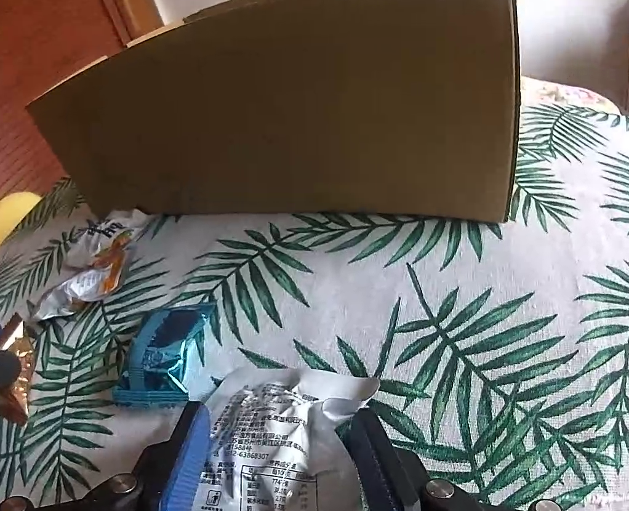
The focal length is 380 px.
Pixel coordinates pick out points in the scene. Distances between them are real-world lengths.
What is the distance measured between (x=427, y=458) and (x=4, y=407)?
21.8 centimetres

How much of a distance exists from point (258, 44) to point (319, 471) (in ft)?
0.55

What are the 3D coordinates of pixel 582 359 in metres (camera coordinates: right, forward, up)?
(0.108, 0.119, -0.035)

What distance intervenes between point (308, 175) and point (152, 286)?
106mm

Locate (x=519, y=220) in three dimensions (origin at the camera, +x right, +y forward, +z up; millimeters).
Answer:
(110, 182, 23)

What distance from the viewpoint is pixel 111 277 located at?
0.20 meters

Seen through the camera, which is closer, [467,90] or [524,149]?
[467,90]

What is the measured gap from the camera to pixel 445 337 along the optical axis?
14.1 centimetres

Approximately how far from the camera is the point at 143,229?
0.789ft

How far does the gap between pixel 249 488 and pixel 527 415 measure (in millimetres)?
98

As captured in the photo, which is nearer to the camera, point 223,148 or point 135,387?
point 135,387

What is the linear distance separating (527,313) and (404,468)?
9.6 cm

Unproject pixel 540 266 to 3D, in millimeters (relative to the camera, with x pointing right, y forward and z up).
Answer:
(107, 157, -1)

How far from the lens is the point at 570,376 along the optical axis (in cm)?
11.5

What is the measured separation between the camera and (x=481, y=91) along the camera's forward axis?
13.7cm

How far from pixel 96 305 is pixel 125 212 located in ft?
0.28

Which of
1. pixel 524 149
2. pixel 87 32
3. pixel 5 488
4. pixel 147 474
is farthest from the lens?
pixel 87 32

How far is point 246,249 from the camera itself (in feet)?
0.68

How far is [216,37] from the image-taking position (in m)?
0.15

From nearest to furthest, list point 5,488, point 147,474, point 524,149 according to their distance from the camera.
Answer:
point 147,474 → point 5,488 → point 524,149

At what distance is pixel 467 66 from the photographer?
5.17 inches

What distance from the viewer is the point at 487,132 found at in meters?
0.15

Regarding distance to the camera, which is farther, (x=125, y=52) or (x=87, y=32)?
(x=87, y=32)
